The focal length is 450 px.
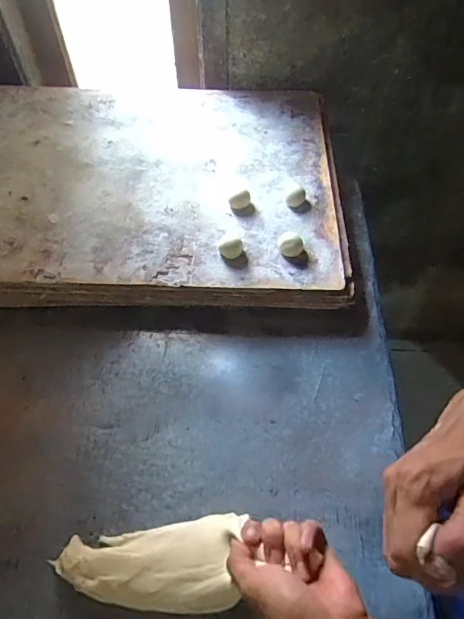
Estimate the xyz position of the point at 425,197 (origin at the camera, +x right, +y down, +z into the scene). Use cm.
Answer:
(47.6, -27.7, 107.1)

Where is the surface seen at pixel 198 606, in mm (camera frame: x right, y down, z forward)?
(-28, 250, 423)

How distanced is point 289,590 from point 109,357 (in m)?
0.313

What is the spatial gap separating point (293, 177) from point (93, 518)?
50.3cm

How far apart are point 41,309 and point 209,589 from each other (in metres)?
0.375

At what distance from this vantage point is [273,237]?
60.1cm

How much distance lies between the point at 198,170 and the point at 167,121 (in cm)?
14.1

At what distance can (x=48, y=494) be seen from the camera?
0.494 m

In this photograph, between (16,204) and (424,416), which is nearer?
(16,204)

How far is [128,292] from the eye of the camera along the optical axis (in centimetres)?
57.4

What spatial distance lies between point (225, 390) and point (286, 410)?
0.241ft

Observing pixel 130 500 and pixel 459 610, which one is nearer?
pixel 459 610

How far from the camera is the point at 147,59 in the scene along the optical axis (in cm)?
98.3

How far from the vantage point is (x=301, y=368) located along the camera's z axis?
55.9 centimetres

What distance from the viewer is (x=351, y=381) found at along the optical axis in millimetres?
548

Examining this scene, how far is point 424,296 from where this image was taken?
4.621 ft

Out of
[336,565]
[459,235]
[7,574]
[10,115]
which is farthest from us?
[459,235]

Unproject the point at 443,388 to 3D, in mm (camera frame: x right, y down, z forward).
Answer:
(730, 263, 1602)

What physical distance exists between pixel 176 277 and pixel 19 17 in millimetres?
621

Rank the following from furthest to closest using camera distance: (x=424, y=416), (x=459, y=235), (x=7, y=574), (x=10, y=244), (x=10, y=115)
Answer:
1. (x=424, y=416)
2. (x=459, y=235)
3. (x=10, y=115)
4. (x=10, y=244)
5. (x=7, y=574)

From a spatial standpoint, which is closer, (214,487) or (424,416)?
(214,487)

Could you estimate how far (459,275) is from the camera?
1.335 m

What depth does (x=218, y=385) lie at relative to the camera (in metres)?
0.545
